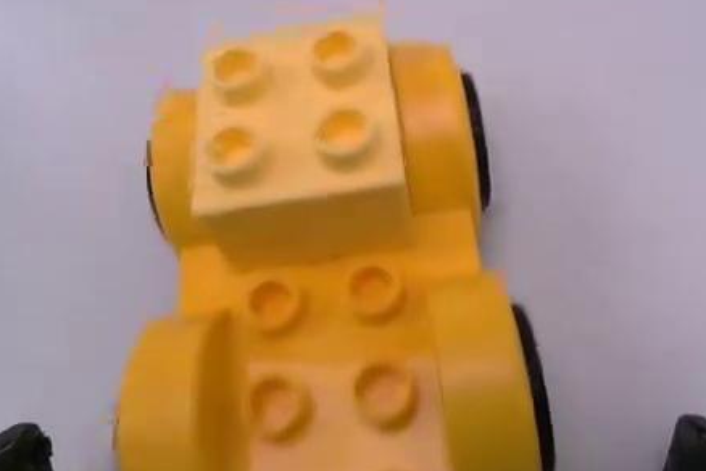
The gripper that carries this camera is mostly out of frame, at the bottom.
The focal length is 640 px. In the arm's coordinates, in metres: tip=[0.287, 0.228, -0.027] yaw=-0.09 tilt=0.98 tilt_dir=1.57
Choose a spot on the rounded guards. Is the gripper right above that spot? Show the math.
Rounded guards: pixel (484, 395)
Spot straight below the gripper: (359, 457)
Error right in the image: about 0.018 m
Error up in the image: about 0.003 m
Image right, in the arm's axes = (cos(yaw), sin(yaw)) = (cos(-0.09), sin(-0.09)) = (0.996, -0.090)
Image up, in the arm's axes = (-sin(yaw), cos(yaw)) = (0.090, 0.996)
Move = error right * image right + error up * image up = 0.018 * (0.996, -0.090) + 0.003 * (0.090, 0.996) = (0.018, 0.001) m
Goal = tip + move = (0.287, 0.228) + (0.018, 0.001) = (0.305, 0.229) m
Distance to move = sqrt(0.018^2 + 0.001^2) = 0.018 m
Lined up (within 0.02 m)? 0.018 < 0.02, so yes
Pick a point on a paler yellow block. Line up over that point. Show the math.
Paler yellow block: pixel (305, 137)
Spot straight below the gripper: (359, 457)
Error right in the image: about -0.004 m
Error up in the image: about 0.039 m
Image right, in the arm's axes = (cos(yaw), sin(yaw)) = (cos(-0.09), sin(-0.09)) = (0.996, -0.090)
Image up, in the arm's axes = (-sin(yaw), cos(yaw)) = (0.090, 0.996)
Move = error right * image right + error up * image up = -0.004 * (0.996, -0.090) + 0.039 * (0.090, 0.996) = (0.000, 0.039) m
Goal = tip + move = (0.287, 0.228) + (0.000, 0.039) = (0.287, 0.267) m
Distance to move = sqrt(0.000^2 + 0.039^2) = 0.039 m
Lined up before the move (within 0.02 m)? 0.039 >= 0.02, so no
